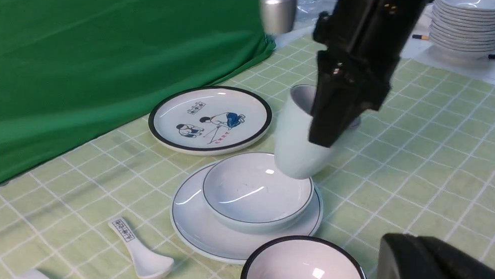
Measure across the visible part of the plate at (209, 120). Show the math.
True span ~ 18.7 cm
Opposite edges: (149, 128), (272, 114)
Span in the image = sqrt((272 - 149)**2 + (128 - 114)**2) = 124 px
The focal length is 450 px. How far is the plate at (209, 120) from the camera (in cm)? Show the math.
Distance = focal length * true span / span in the image = 450 * 18.7 / 124 = 67.9 cm
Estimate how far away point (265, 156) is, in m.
0.585
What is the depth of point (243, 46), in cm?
85.5
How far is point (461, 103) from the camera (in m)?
0.742
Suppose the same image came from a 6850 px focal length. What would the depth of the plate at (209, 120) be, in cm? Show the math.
Distance = focal length * true span / span in the image = 6850 * 18.7 / 124 = 1033.0 cm
